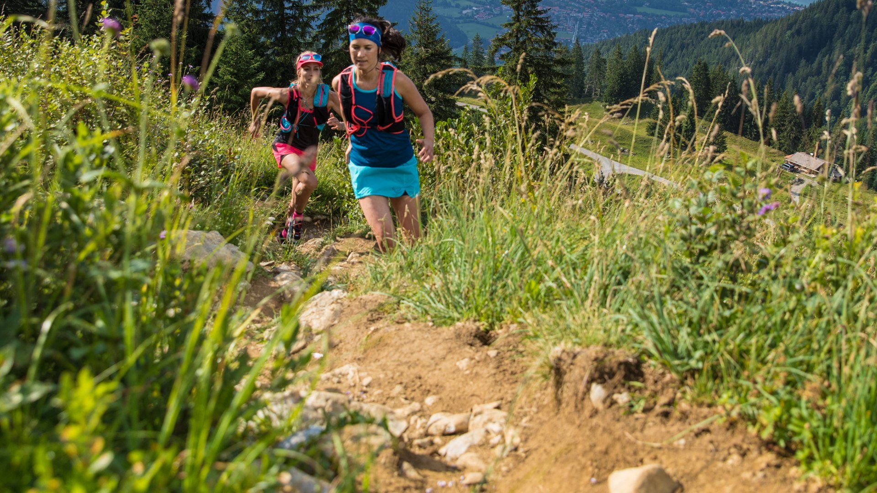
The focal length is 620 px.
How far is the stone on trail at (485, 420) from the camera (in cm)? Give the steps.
Edges: (469, 421), (505, 421)
Actual size: about 15.4 cm
Size in pixels = 505 - 469 = 36 px
Distance from the camera = focal length * actual size / size in pixels = 620 * 15.4 / 36 = 265.2 cm
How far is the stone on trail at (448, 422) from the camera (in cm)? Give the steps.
Edges: (427, 424), (468, 424)
Actual size: about 17.6 cm
Size in pixels = 468 - 427 = 41 px
Distance from the camera = focal length * actual size / size in pixels = 620 * 17.6 / 41 = 266.1 cm
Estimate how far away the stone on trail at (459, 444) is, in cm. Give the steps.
Edges: (444, 456), (484, 429)
Actual size: about 19.7 cm
Size in pixels = sqrt((484 - 444)^2 + (456 - 429)^2) = 48 px
Distance from the camera = focal length * actual size / size in pixels = 620 * 19.7 / 48 = 254.5 cm
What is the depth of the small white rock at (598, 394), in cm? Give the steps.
Edges: (598, 383), (598, 410)
Actual size: about 10.4 cm
Size in pixels = 410 - 383 = 27 px
Distance from the camera = focal length * actual size / size in pixels = 620 * 10.4 / 27 = 238.8 cm
